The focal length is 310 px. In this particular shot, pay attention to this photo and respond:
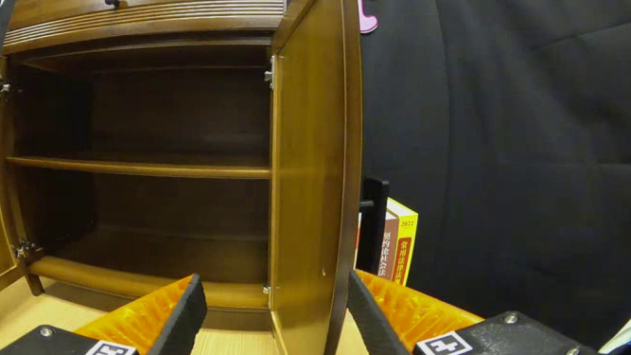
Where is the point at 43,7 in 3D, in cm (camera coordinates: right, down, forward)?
(-53.0, -36.4, 31.7)

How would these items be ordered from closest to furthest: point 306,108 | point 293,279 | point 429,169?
point 306,108, point 293,279, point 429,169

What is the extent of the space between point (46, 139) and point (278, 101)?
2.055ft

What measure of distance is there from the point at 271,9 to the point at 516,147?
898mm

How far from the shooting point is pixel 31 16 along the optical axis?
313 mm

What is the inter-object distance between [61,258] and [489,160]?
1.339 meters

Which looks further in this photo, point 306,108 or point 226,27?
point 226,27

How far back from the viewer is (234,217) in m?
0.832

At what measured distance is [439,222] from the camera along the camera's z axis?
113.8 centimetres

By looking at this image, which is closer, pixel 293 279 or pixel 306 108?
pixel 306 108

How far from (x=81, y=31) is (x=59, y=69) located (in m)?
0.270

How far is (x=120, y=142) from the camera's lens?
72.9 centimetres

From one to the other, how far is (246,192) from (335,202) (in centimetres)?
66.9

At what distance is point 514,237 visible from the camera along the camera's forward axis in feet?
2.833

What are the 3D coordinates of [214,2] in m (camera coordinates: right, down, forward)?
(-0.154, -0.313, 0.385)

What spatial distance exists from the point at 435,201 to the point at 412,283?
15.94 inches

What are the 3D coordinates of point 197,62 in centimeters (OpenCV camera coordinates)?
(-27.8, -30.6, 63.1)

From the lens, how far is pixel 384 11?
982 mm

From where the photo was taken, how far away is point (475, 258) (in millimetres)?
1006

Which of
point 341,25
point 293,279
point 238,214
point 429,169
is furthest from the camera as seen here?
point 429,169

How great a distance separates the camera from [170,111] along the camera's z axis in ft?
2.446

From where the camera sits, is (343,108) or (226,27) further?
(226,27)

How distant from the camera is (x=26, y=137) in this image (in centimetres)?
44.9
